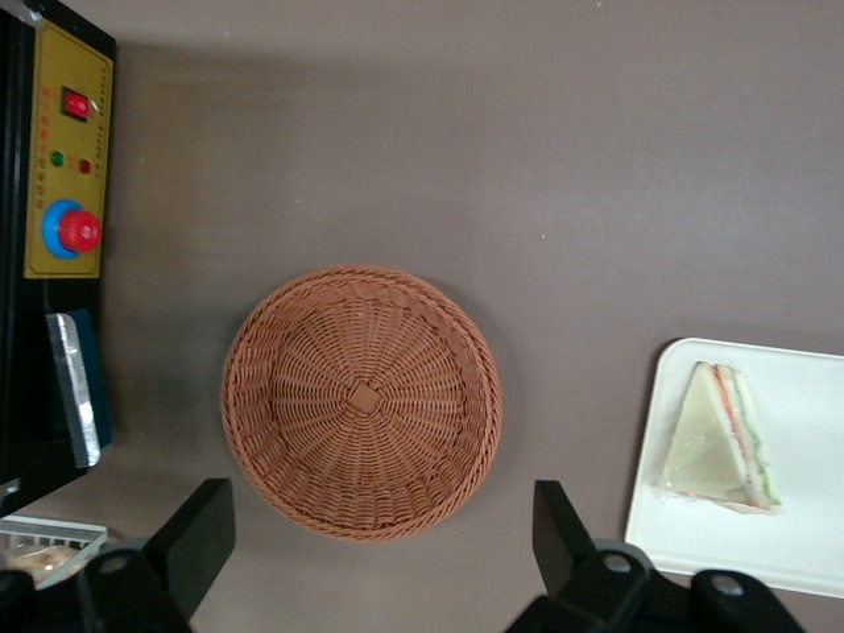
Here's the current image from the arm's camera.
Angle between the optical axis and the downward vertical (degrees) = 8
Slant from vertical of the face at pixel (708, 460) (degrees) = 19
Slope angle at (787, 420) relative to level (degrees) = 1
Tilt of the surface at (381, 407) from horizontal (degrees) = 3
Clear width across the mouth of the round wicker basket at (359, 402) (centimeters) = 27.4
